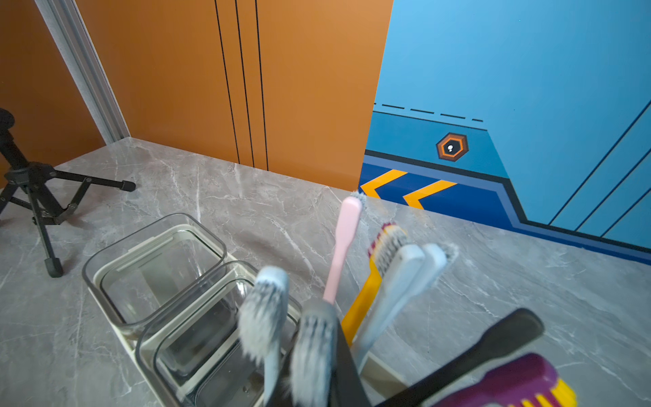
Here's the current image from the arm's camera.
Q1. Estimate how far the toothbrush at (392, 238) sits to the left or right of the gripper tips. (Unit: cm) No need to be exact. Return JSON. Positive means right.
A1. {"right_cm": 3}

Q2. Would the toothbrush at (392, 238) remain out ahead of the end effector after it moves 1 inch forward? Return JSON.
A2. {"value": false}

